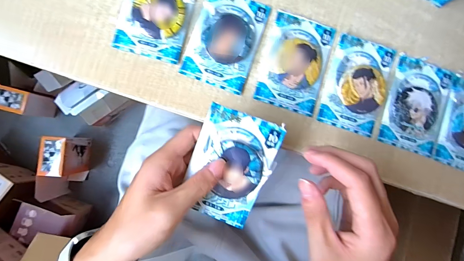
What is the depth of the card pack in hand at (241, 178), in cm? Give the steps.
Edge pixels: (248, 115), (213, 218)
Physical size ≈ 9.9 cm
Size in the image = sqrt((248 - 213)^2 + (218 - 115)^2) = 109 px
Focal length ≈ 270 px
Distance from the camera = focal length * physical size / size in the image = 270 * 9.9 / 109 = 24.5 cm
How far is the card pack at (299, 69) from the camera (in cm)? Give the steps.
Edge pixels: (308, 18), (281, 107)
Physical size ≈ 10.2 cm
Size in the image = sqrt((308 - 281)^2 + (107 - 18)^2) = 93 px
Distance from the camera = focal length * physical size / size in the image = 270 * 10.2 / 93 = 29.6 cm
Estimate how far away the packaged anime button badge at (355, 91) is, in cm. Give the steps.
Edge pixels: (370, 41), (342, 128)
Physical size ≈ 10.3 cm
Size in the image = sqrt((370 - 342)^2 + (128 - 41)^2) = 91 px
Distance from the camera = focal length * physical size / size in the image = 270 * 10.3 / 91 = 30.6 cm
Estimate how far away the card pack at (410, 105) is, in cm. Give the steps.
Edge pixels: (427, 62), (403, 149)
Physical size ≈ 10.4 cm
Size in the image = sqrt((427 - 403)^2 + (149 - 62)^2) = 90 px
Distance from the camera = focal length * physical size / size in the image = 270 * 10.4 / 90 = 31.2 cm
